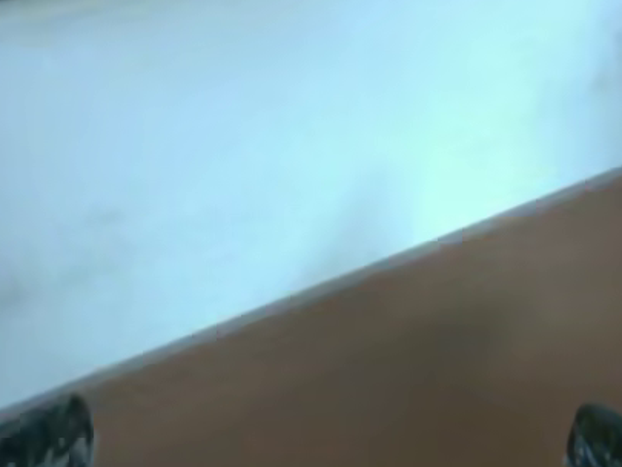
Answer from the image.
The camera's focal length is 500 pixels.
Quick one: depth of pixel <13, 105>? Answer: It's 19.2 inches away.
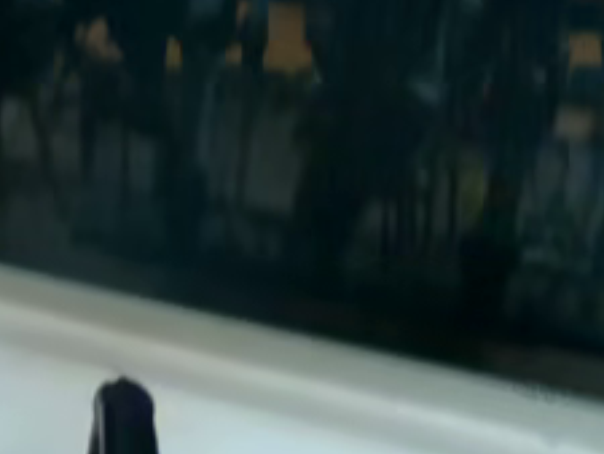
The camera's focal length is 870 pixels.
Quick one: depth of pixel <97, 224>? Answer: It's 24.9 inches away.
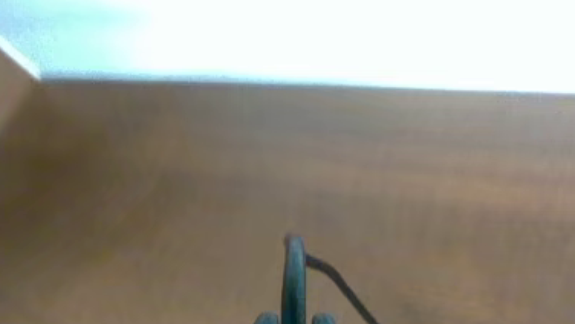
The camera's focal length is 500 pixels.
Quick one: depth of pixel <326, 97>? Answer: It's 25.0 inches away.
